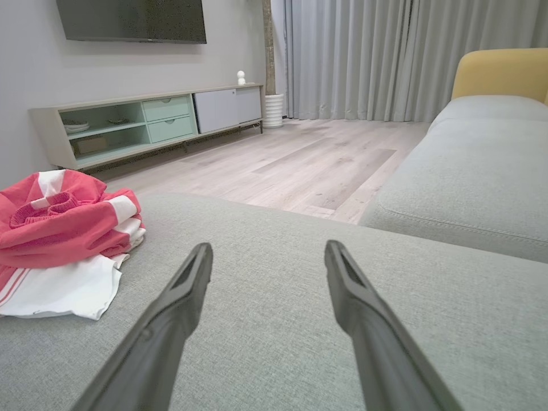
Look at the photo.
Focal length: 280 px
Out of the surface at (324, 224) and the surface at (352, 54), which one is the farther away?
the surface at (352, 54)

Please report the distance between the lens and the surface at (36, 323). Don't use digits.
two hundred forty-six millimetres

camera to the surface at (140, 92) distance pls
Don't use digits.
two thousand two hundred seventy-nine millimetres

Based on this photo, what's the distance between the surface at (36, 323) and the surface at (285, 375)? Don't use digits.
two hundred forty-three millimetres

